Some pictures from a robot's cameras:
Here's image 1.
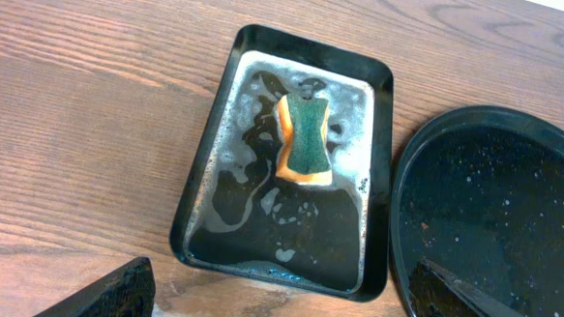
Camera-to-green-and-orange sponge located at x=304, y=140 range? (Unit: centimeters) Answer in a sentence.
From where the picture was taken, the green-and-orange sponge located at x=304, y=140 is about 31.1 centimetres away.

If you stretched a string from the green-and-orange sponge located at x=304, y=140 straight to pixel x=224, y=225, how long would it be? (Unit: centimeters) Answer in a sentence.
The Euclidean distance from the green-and-orange sponge located at x=304, y=140 to pixel x=224, y=225 measures 11.2 centimetres.

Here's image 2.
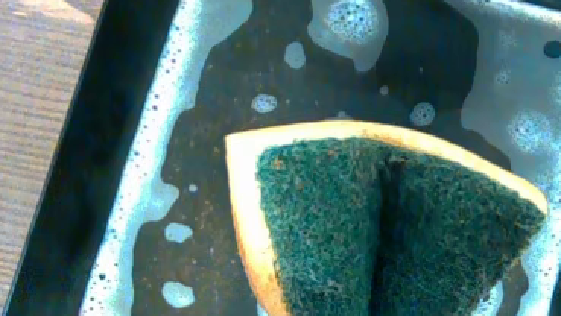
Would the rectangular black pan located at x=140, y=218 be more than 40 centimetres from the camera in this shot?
No

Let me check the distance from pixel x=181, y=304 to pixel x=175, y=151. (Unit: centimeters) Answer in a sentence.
Taking depth into account, pixel x=181, y=304 and pixel x=175, y=151 are 5.9 centimetres apart.

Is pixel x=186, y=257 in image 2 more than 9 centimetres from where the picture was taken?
Yes

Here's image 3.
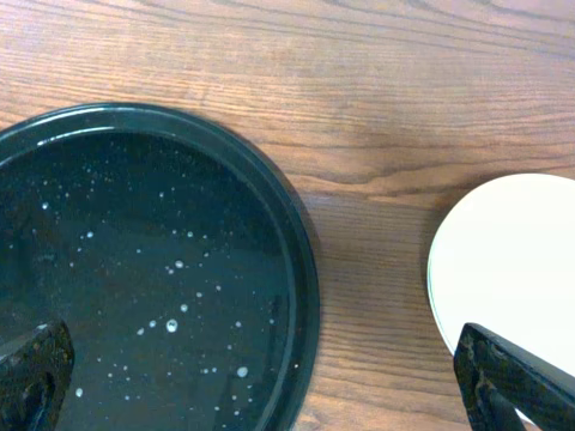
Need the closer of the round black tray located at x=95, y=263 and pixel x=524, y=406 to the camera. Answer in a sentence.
The round black tray located at x=95, y=263 and pixel x=524, y=406 differ in depth, and the closer of them is pixel x=524, y=406.

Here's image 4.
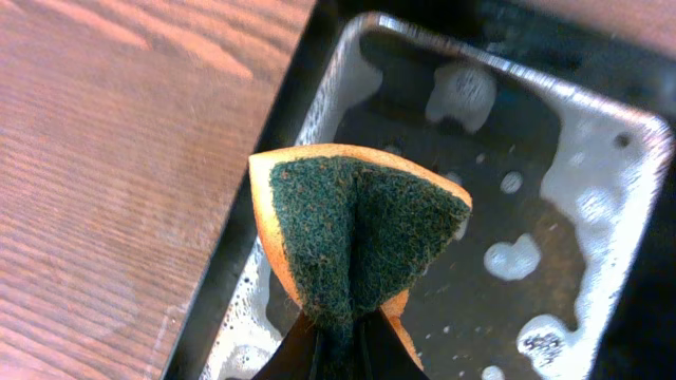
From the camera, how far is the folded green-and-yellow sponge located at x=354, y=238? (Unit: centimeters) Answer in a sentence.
Looking through the camera, the folded green-and-yellow sponge located at x=354, y=238 is about 8.7 centimetres away.

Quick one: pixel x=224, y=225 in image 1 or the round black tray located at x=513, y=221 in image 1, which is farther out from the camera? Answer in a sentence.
Looking at the round black tray located at x=513, y=221 in image 1 and pixel x=224, y=225 in image 1, the one further back is the round black tray located at x=513, y=221 in image 1.

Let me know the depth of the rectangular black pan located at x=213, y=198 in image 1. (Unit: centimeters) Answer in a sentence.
The image puts the rectangular black pan located at x=213, y=198 in image 1 at a depth of 30.0 centimetres.

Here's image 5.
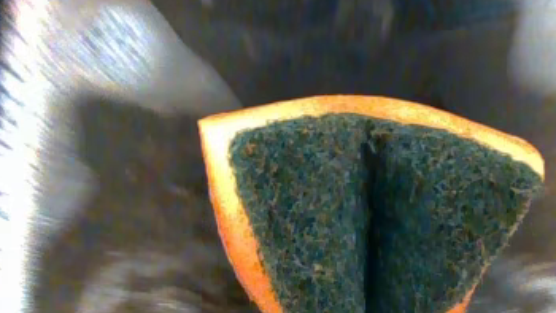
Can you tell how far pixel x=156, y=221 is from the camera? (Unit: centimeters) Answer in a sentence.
Measured from the camera, pixel x=156, y=221 is 12.6 centimetres away.

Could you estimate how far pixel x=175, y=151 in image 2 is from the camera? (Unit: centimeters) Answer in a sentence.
Pixel x=175, y=151 in image 2 has a depth from the camera of 20.2 centimetres.

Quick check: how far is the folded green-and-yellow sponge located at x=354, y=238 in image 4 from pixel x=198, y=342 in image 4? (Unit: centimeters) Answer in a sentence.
The real-world distance between the folded green-and-yellow sponge located at x=354, y=238 in image 4 and pixel x=198, y=342 in image 4 is approximately 11.8 centimetres.

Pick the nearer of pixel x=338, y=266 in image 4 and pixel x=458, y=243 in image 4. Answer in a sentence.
Of pixel x=338, y=266 in image 4 and pixel x=458, y=243 in image 4, the one in front from the camera's view is pixel x=338, y=266 in image 4.

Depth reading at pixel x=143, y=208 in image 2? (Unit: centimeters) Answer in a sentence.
Pixel x=143, y=208 in image 2 is at a depth of 20.1 centimetres.

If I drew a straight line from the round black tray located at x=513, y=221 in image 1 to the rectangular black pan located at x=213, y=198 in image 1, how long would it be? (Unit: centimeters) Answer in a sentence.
Between the round black tray located at x=513, y=221 in image 1 and the rectangular black pan located at x=213, y=198 in image 1, the distance is 33.6 centimetres.

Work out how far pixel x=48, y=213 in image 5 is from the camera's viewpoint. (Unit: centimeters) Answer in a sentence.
The distance from the camera to pixel x=48, y=213 in image 5 is 12.9 centimetres.

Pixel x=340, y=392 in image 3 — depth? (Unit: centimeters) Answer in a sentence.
Looking through the camera, pixel x=340, y=392 in image 3 is about 28.1 centimetres away.

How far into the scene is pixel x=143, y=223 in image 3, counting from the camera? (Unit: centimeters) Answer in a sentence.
Pixel x=143, y=223 in image 3 lies at roughly 32.0 centimetres from the camera.

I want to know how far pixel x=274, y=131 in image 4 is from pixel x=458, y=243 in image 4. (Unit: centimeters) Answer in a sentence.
Measured in 3D, the distance from pixel x=274, y=131 in image 4 to pixel x=458, y=243 in image 4 is 10.4 centimetres.

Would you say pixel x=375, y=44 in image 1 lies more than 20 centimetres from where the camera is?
Yes

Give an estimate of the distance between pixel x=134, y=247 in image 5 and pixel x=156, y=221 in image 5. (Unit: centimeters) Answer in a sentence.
The straight-line distance between pixel x=134, y=247 in image 5 and pixel x=156, y=221 in image 5 is 0.8 centimetres.

